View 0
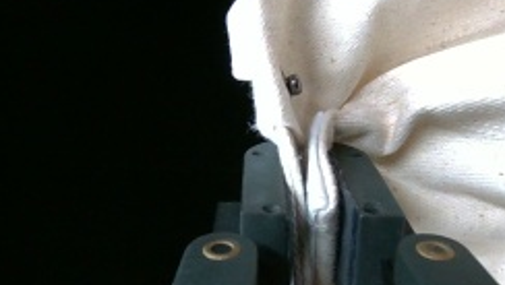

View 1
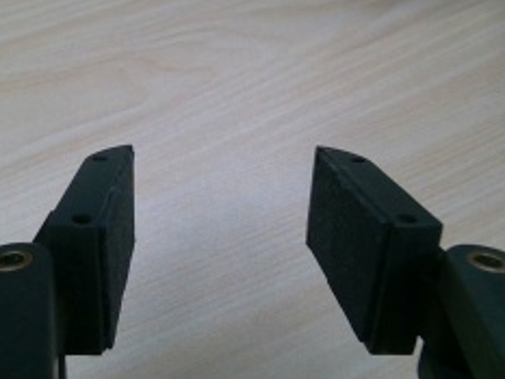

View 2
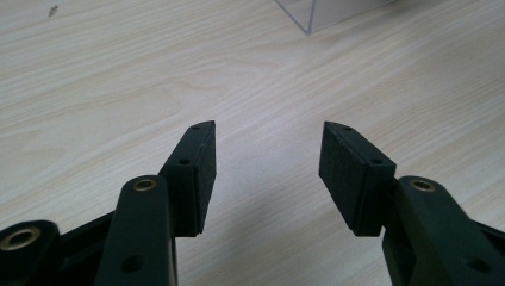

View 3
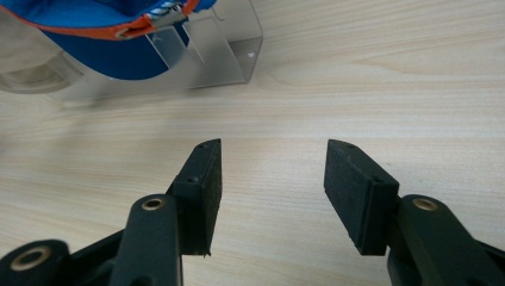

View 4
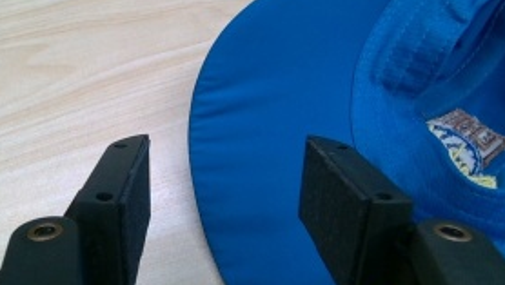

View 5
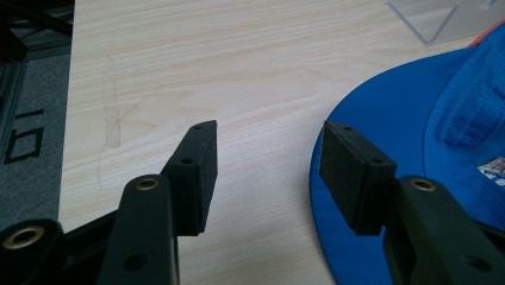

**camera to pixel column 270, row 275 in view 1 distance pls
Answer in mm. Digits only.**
157

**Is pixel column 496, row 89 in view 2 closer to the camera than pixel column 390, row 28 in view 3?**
Yep.

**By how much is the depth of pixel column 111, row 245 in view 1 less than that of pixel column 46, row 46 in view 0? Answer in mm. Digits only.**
948

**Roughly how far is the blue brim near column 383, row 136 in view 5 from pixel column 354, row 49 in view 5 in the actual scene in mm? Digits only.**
98

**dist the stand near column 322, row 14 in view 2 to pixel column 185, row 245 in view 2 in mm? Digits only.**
170

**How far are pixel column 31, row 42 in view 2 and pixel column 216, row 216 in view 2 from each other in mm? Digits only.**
206

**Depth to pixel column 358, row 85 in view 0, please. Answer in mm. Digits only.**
123

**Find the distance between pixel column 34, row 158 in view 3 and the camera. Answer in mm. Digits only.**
307

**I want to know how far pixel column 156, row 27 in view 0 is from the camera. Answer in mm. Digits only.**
1143

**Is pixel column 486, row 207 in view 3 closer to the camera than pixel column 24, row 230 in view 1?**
Yep.

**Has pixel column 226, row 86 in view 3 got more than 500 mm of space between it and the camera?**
Nope.

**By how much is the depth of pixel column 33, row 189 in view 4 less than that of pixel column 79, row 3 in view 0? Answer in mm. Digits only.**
899

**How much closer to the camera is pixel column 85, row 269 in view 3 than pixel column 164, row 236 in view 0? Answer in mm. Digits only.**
1167

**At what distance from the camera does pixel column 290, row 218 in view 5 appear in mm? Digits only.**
143

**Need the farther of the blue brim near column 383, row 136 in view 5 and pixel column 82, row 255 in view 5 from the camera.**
blue brim near column 383, row 136 in view 5

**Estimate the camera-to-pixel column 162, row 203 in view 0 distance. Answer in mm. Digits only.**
1213

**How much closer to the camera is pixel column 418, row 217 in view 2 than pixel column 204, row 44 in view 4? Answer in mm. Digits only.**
145

